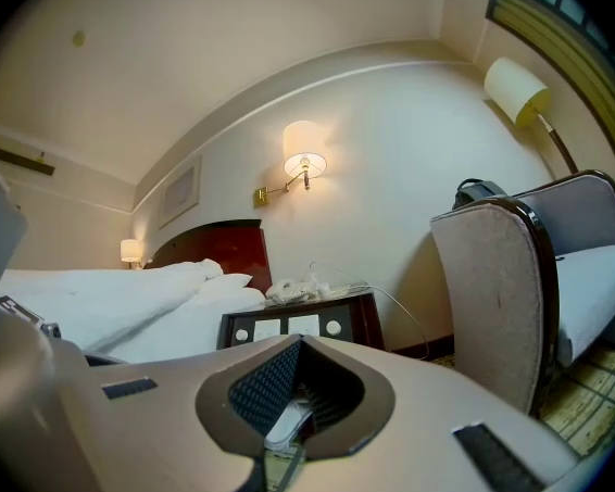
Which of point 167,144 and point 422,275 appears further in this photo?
point 167,144

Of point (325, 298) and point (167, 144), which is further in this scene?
point (167, 144)

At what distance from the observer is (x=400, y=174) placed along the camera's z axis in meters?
0.843

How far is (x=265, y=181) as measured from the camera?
1105 millimetres

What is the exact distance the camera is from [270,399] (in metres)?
0.070

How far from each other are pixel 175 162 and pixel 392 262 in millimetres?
2588

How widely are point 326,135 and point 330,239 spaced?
2.451ft

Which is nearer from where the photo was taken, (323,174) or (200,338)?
(200,338)

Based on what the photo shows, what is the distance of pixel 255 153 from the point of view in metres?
1.184

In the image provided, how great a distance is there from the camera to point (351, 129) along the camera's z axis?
0.976 m

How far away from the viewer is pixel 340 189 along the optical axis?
0.936 metres

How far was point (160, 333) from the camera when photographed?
0.310m

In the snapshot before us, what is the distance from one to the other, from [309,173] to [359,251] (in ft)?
1.807

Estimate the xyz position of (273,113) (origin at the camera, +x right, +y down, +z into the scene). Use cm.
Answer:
(-29.3, -118.5, 122.0)

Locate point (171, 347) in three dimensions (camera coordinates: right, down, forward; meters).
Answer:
(-0.377, 0.279, 0.324)

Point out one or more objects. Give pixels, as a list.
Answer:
- slipper (287, 420)

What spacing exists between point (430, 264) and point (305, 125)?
3.318ft

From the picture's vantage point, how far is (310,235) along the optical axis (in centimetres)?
94.8
